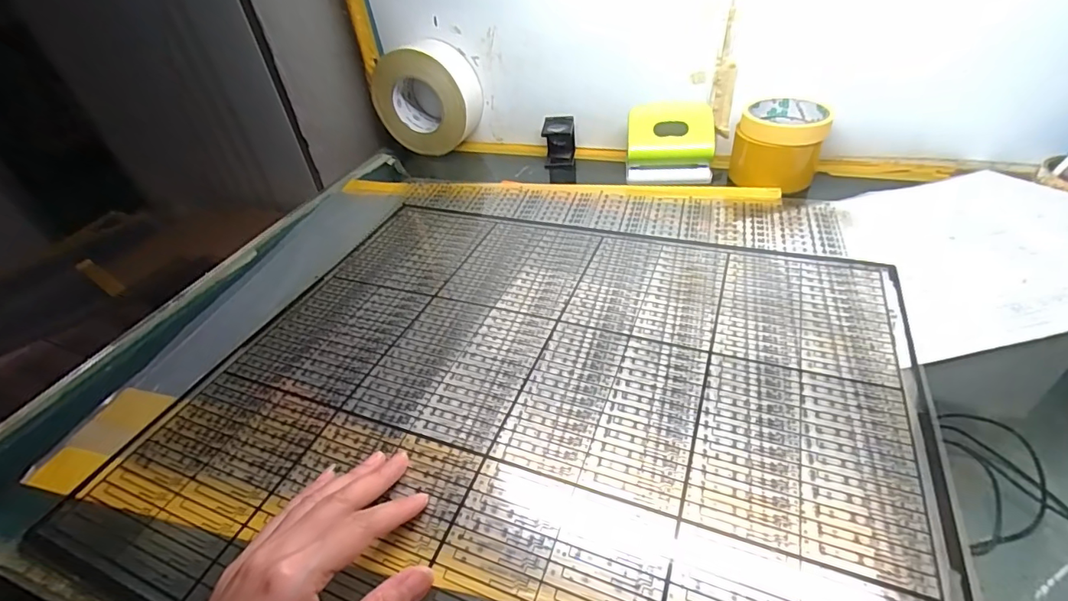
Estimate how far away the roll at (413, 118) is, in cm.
68.9
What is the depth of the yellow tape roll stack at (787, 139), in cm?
55.2
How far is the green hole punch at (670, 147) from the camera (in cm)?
58.4
